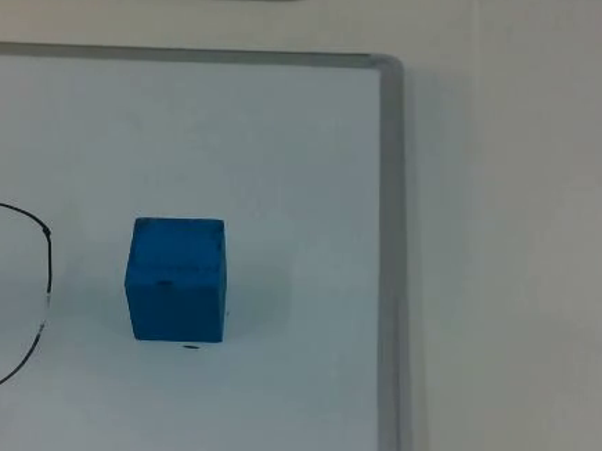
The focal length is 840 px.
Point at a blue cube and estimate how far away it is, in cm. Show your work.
Location: (177, 255)
Edges: (173, 341), (177, 219)
Apparent size = sqrt((177 - 173)^2 + (341 - 219)^2) = 122 px
Real size ≈ 6.6 cm
Distance from the camera = focal length * real size / apparent size = 840 * 6.6 / 122 = 45.4 cm
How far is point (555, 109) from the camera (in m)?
0.58
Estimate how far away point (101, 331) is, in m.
0.47
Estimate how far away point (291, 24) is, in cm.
66.7
